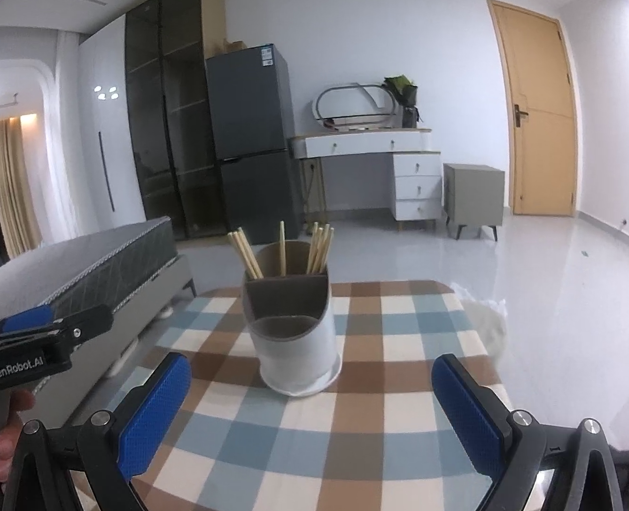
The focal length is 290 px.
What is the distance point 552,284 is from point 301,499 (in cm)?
150.7

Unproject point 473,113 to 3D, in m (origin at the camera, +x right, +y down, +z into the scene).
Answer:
(1.333, -1.215, 1.973)

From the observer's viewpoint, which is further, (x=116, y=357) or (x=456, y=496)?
(x=116, y=357)

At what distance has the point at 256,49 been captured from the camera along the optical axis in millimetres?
1546

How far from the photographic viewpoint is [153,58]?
1665 millimetres

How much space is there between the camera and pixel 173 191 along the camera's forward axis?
208.5 cm

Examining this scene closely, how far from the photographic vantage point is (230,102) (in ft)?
5.537

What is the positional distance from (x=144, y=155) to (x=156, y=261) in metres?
1.422

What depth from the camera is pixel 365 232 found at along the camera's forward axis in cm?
208.7

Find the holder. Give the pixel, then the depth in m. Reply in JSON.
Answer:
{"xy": [294, 334], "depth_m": 0.331}

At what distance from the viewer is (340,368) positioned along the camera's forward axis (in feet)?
1.254

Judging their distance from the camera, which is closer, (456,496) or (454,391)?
(454,391)

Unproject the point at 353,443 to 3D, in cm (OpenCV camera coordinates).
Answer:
(4.5, 21.1, 27.5)

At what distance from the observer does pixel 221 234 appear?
7.157 ft

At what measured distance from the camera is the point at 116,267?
85.7 centimetres

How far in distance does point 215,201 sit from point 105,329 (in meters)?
2.086

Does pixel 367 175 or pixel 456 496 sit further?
pixel 367 175

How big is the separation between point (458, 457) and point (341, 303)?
370 millimetres
